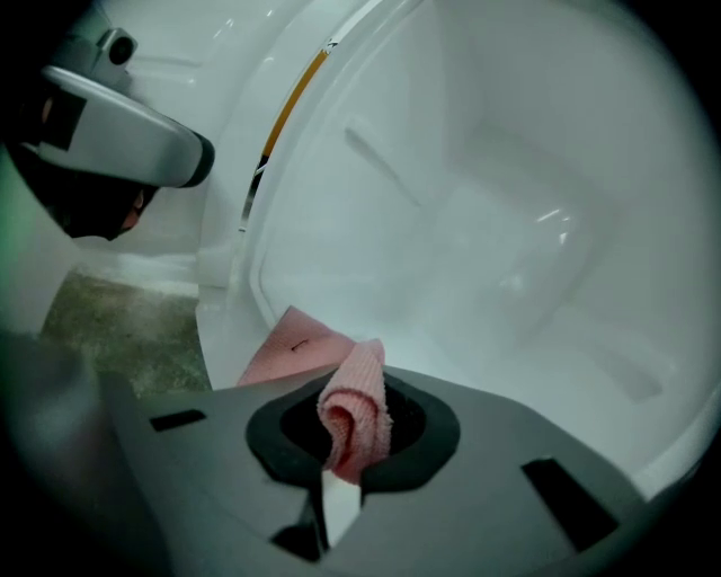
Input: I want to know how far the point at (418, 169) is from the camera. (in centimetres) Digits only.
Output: 15.0
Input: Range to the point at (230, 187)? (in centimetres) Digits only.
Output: 9.6
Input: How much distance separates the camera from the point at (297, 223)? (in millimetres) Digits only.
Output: 125
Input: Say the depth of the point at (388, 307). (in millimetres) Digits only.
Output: 226
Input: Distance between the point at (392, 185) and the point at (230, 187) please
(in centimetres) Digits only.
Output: 13.8
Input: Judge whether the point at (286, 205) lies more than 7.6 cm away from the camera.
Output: Yes.
